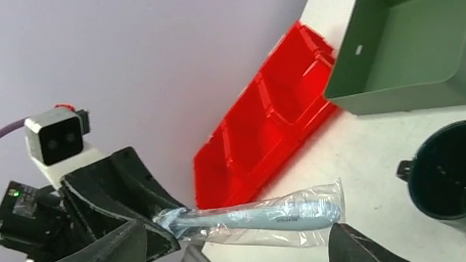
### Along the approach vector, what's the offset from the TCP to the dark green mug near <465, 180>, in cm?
About 16.8 cm

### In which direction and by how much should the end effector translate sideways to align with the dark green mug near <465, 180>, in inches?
Right 8.6 in

